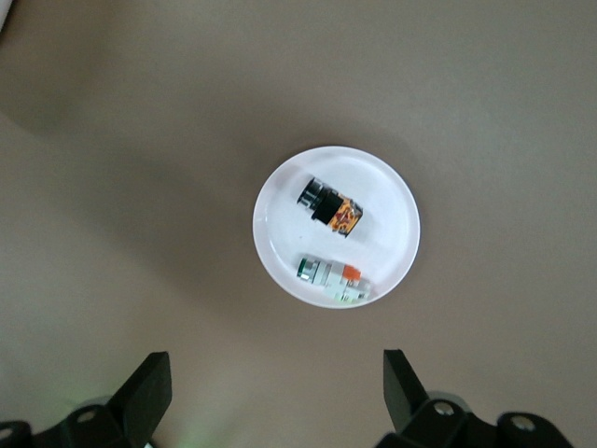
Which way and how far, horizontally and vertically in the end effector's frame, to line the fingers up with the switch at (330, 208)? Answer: Right: 4.4 cm, up: 5.2 cm
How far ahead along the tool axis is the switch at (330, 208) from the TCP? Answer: 22.4 cm
